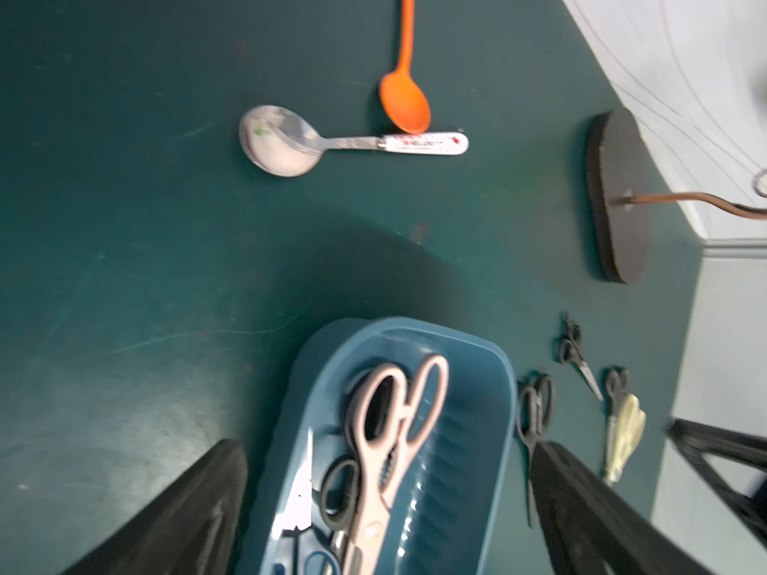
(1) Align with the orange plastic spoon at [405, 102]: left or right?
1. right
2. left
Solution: 1
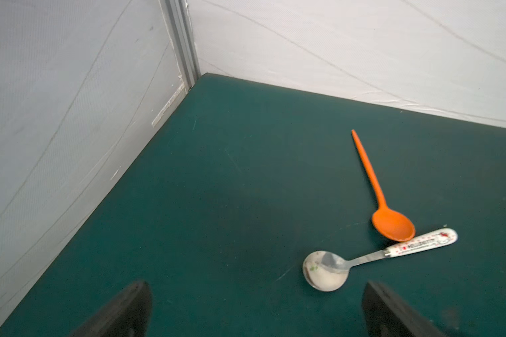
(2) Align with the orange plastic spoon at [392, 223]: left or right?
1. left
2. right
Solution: 2
